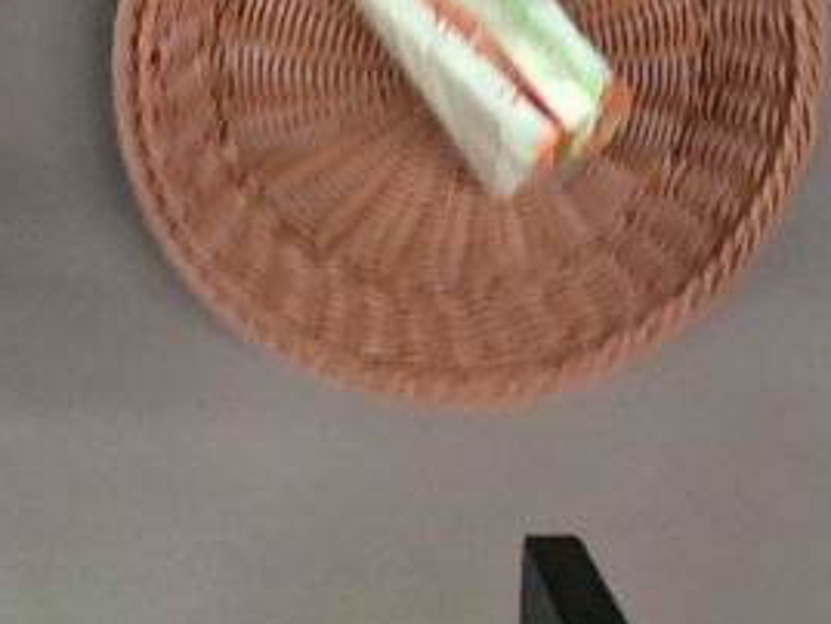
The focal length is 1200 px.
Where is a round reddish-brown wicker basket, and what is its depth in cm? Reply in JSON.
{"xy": [257, 239], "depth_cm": 54.5}
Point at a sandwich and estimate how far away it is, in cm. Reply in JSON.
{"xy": [468, 29], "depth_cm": 44.6}
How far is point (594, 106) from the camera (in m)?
0.421
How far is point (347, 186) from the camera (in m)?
0.551
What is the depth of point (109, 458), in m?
0.613
